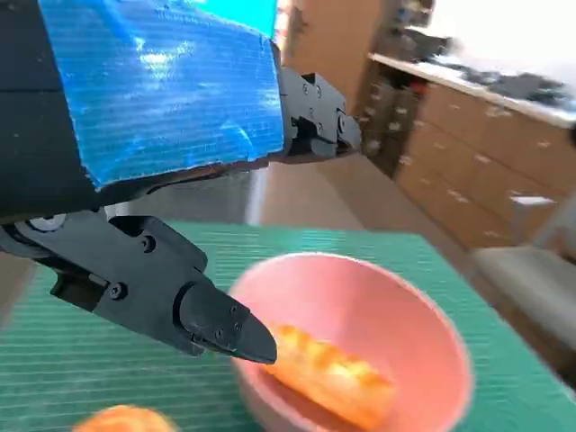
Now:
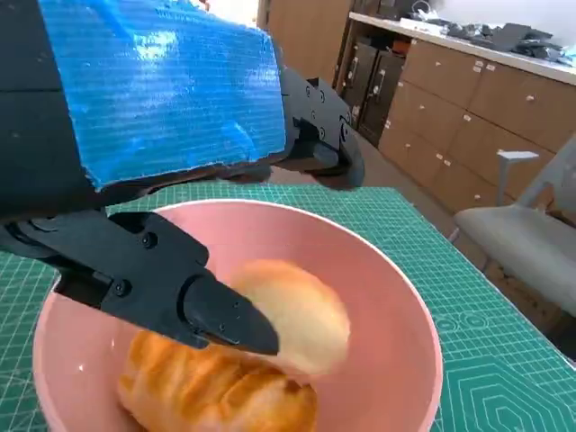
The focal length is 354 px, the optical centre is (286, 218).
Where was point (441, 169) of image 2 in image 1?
[456, 204]
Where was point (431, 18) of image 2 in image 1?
[449, 63]
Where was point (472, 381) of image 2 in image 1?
[489, 403]
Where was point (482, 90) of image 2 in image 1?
[497, 134]
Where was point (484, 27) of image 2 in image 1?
[500, 75]
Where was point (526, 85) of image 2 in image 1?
[538, 132]
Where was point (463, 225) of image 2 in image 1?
[480, 264]
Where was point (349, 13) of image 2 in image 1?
[367, 54]
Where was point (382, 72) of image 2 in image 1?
[401, 110]
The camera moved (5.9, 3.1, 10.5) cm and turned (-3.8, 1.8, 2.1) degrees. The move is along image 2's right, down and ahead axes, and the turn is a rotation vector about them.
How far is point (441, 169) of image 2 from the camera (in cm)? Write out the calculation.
Same point in image 1: (456, 204)
Lens distortion: small
With the camera's turn undone = (456, 204) rotated by (3.8, -1.8, -2.1) degrees = (442, 175)
Disparity in y = 175 - 169 = 6 px, too small to triangulate
Depth by eye: about 203.5 cm
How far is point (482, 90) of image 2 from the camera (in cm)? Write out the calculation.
Same point in image 1: (497, 134)
Lens distortion: small
With the camera's turn undone = (497, 134) rotated by (3.8, -1.8, -2.1) degrees = (482, 103)
Disparity in y = 103 - 90 = 13 px
Pixels from centre = 103 - 218 = -115 px
Depth = (focal length * move down - pixels from centre * move ahead) / disparity = (354 * 3.1 - (-115) * 10.5) / 13 = (1097.4 - (-1207.5)) / 13 = 2304.9 / 13 = 177.3 cm
